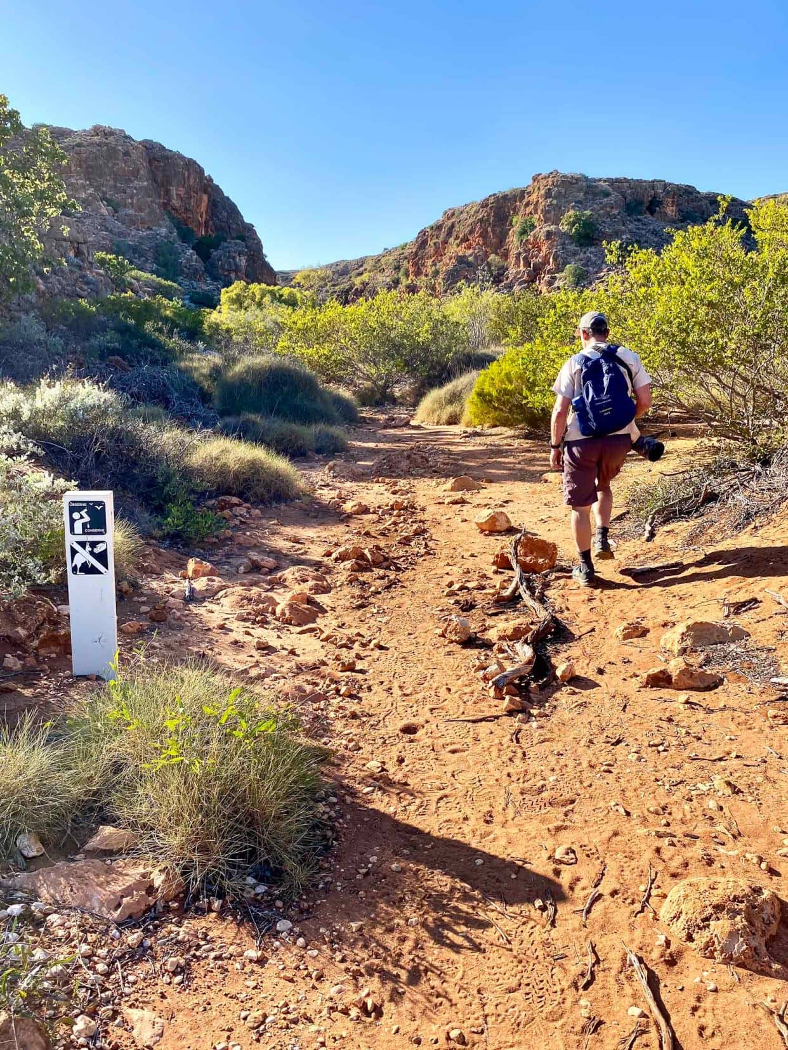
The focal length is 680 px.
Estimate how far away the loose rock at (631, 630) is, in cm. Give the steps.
Endpoints: (614, 634), (649, 628)
Real size: about 21.6 cm
Size in the image = sqrt((649 - 614)^2 + (634 - 628)^2) = 36 px
Depth = focal length * real size / size in the image = 680 * 21.6 / 36 = 408.0 cm
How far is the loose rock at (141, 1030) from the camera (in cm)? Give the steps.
Endpoints: (127, 1022), (164, 1022)
Real size: about 9.8 cm
Size in the image = 164 - 127 = 37 px
Depth = focal length * real size / size in the image = 680 * 9.8 / 37 = 180.1 cm
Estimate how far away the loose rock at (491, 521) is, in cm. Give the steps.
Endpoints: (474, 524), (510, 520)
Real size: about 35.5 cm
Size in the image = sqrt((510 - 474)^2 + (524 - 520)^2) = 36 px
Depth = focal length * real size / size in the image = 680 * 35.5 / 36 = 670.6 cm
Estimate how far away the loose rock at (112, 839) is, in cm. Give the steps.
Endpoints: (84, 845), (136, 844)
Real size: about 18.1 cm
Size in the image = sqrt((136 - 84)^2 + (845 - 844)^2) = 52 px
Depth = focal length * real size / size in the image = 680 * 18.1 / 52 = 236.7 cm
